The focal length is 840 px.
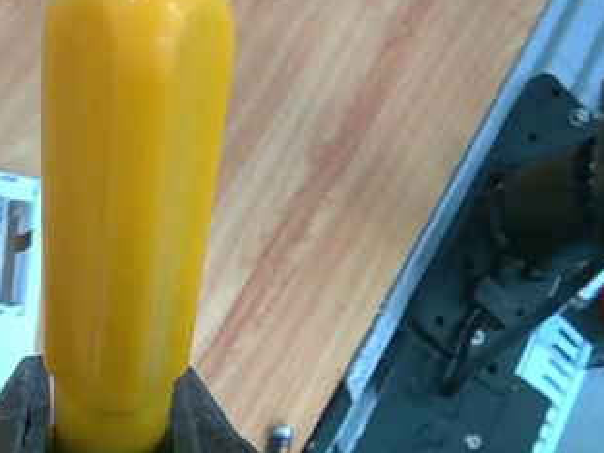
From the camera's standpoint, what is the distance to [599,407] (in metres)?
0.522

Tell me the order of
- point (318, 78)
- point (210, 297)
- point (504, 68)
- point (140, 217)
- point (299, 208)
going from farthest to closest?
point (504, 68) → point (318, 78) → point (299, 208) → point (210, 297) → point (140, 217)

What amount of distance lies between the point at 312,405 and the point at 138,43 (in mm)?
366

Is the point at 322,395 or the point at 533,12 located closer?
the point at 322,395

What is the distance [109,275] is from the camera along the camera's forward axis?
0.084 m

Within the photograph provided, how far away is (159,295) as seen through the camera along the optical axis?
8.7 centimetres

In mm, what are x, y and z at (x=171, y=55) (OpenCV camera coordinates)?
(-11, -14, 70)

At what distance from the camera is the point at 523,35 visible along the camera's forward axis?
0.575 meters

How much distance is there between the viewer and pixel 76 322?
0.089 metres

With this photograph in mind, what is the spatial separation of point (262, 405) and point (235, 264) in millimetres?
70

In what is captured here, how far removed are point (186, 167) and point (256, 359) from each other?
338 mm

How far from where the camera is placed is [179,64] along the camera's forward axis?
7.1 cm

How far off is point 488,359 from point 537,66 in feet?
0.669

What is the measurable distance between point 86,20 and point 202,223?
25 millimetres

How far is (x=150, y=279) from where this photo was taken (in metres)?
0.085

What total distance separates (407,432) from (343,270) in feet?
0.292

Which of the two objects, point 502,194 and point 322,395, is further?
point 502,194

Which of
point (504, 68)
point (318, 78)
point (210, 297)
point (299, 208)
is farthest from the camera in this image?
point (504, 68)

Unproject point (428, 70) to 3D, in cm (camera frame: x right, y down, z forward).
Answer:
(7.0, -9.0, 52.1)

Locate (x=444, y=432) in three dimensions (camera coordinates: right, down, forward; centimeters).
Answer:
(7.1, 10.7, 45.3)

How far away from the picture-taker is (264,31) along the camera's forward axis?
18.17 inches

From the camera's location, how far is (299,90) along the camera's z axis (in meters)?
0.465

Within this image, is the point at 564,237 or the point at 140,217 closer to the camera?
the point at 140,217
